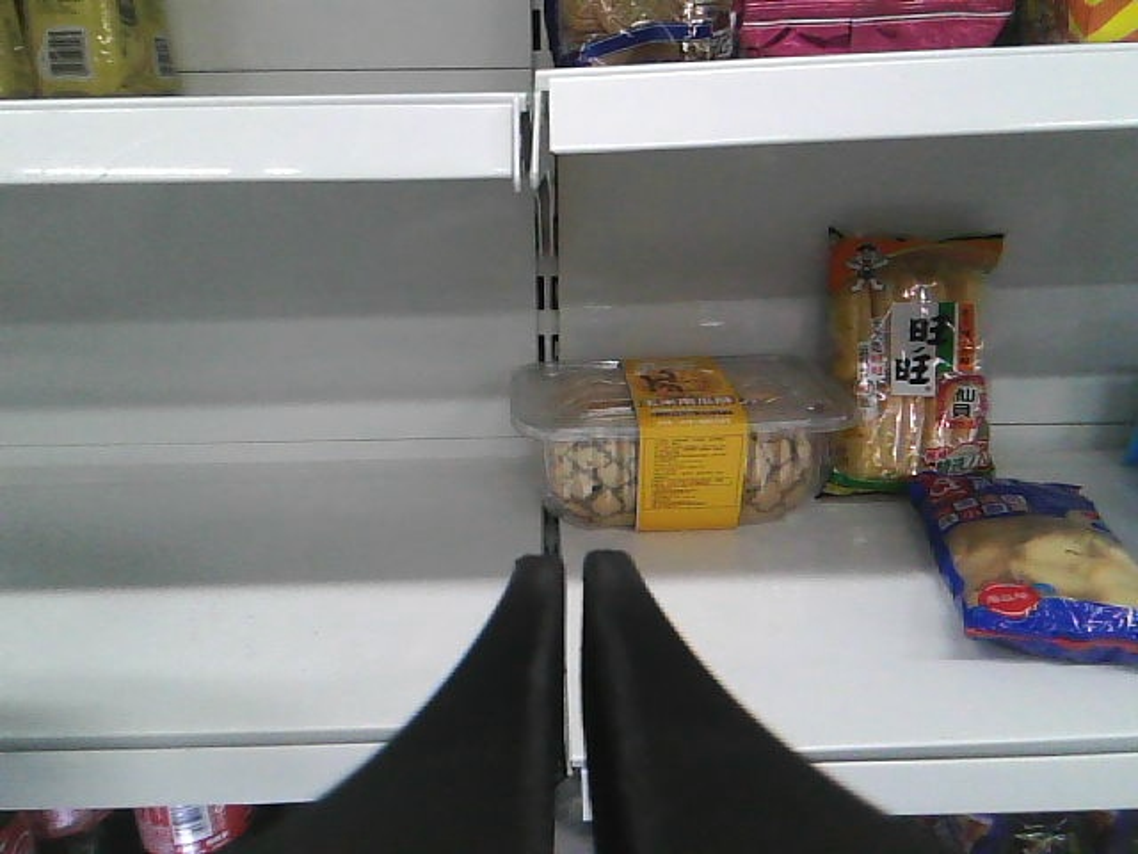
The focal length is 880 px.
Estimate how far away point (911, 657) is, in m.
0.483
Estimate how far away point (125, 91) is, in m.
0.555
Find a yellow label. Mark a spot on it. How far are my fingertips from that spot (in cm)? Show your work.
Where the fingertips would meet: at (571, 619), depth ≈ 12.0 cm
Yellow label: at (689, 410), depth ≈ 59.1 cm
Forward = object depth - fingertip depth = 59.1 - 12.0 = 47.1 cm
Right of the fingertips ≈ 7.9 cm
Down from the fingertips ≈ -2.3 cm
Straight-line distance = √(forward² + right² + down²) = √(47.1² + 7.9² + (-2.3)²) = 47.8 cm
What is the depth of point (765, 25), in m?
0.412
